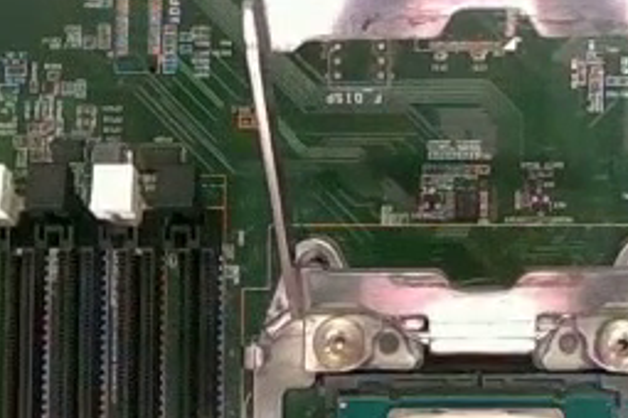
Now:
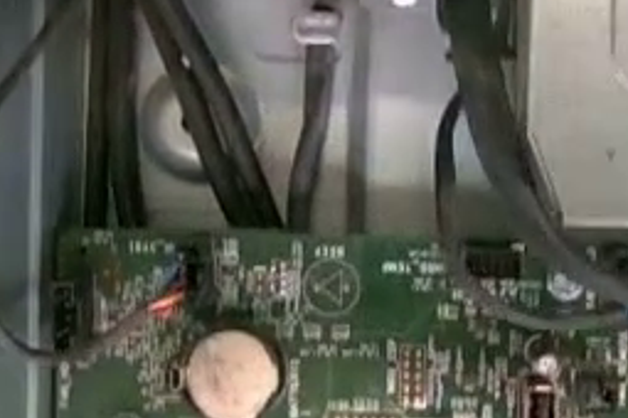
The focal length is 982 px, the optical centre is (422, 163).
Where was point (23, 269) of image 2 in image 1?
out of view
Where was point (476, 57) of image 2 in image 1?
out of view
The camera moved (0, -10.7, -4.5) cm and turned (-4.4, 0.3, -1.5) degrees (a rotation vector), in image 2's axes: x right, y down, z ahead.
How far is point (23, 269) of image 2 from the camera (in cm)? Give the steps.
Match in image 1: out of view, so can't triangulate
Depth ≈ 20.1 cm
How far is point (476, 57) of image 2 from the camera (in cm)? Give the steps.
Match in image 1: out of view, so can't triangulate
Depth ≈ 14.1 cm
